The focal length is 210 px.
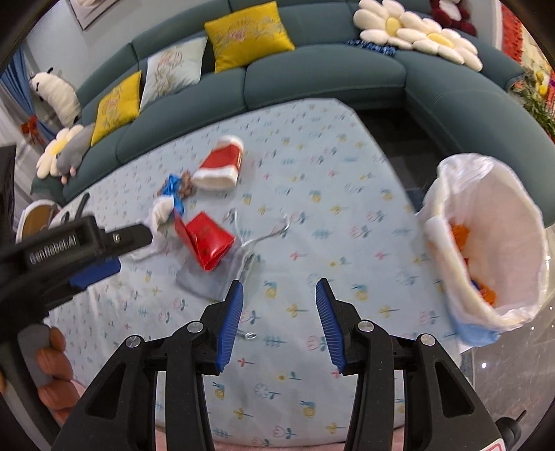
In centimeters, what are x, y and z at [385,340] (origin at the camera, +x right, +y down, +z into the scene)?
(4.1, 4.1, 6.8)

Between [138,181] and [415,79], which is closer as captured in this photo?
[138,181]

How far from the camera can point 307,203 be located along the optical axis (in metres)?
0.28

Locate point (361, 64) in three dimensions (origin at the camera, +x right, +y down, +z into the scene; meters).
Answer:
(0.336, -0.684, 0.622)

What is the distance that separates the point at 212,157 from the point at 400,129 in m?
1.05

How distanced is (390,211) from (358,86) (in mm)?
714

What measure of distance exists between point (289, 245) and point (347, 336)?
7.21 inches

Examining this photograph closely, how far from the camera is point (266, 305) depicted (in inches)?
8.84

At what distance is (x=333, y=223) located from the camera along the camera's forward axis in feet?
0.84

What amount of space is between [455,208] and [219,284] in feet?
1.13

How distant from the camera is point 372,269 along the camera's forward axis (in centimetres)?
21.7

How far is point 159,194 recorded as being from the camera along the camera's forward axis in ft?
1.13

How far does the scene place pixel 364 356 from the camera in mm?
66

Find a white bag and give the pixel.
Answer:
(493, 222)

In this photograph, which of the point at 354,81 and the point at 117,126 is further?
the point at 117,126

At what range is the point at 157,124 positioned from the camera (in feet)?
2.50

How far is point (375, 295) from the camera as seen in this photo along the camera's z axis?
0.665ft

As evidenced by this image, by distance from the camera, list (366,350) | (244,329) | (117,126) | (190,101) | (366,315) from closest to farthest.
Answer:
(366,350)
(366,315)
(244,329)
(190,101)
(117,126)
